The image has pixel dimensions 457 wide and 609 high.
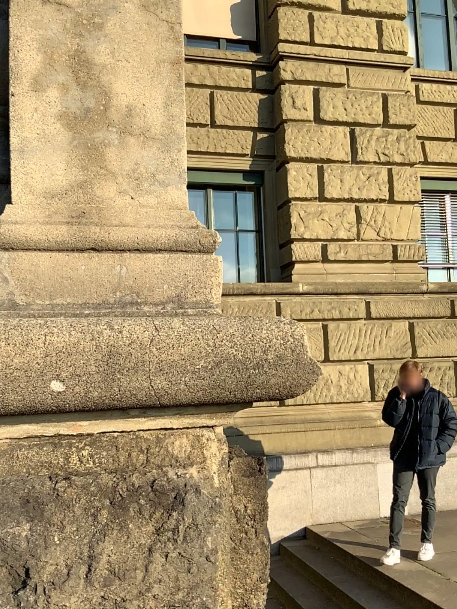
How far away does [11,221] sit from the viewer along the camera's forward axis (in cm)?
113

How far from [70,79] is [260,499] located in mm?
856

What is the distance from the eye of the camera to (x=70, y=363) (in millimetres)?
945

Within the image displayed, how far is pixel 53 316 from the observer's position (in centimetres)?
105

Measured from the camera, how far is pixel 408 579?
4.88 m

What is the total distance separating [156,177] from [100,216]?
13 cm

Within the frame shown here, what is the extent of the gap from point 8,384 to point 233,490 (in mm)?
456

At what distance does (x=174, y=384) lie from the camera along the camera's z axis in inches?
39.0

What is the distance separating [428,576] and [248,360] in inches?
183

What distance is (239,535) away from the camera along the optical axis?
1143 mm

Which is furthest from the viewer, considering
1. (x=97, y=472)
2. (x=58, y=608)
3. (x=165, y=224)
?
(x=165, y=224)

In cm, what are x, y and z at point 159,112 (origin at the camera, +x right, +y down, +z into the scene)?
(-13, -37, 121)

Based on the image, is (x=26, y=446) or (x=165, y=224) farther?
(x=165, y=224)

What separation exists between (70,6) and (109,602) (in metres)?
1.05

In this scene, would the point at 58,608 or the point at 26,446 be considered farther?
the point at 26,446

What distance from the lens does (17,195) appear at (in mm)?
1154

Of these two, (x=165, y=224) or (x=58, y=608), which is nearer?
(x=58, y=608)

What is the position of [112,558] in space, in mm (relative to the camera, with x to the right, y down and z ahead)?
(-179, 392, 969)

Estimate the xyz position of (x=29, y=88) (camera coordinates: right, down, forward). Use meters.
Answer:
(-0.37, -0.40, 1.18)

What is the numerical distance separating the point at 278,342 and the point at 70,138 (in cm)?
55

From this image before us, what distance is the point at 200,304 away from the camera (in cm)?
114

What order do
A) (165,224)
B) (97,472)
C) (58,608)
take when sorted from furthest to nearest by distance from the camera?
(165,224) > (97,472) > (58,608)

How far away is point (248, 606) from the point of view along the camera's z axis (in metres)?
1.16
